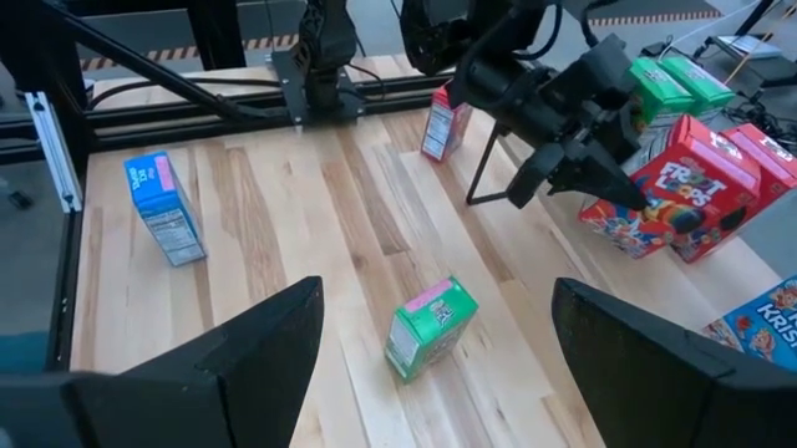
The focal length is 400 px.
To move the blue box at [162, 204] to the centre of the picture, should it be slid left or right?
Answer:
right
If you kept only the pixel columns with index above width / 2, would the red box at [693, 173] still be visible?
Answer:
yes
